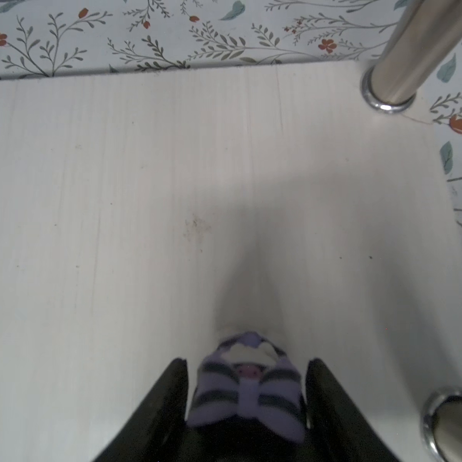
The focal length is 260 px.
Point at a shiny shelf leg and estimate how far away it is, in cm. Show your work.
Pixel: (408, 48)
Endpoints: (398, 23), (442, 60)
Size in the image = sqrt((442 - 398)**2 + (60 - 23)**2) = 57 px
Real size ~ 2.5 cm
Distance = focal length * real size / size in the image = 260 * 2.5 / 57 = 11.4 cm
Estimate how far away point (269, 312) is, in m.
0.120
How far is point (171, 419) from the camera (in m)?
0.073
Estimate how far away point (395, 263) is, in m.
0.125
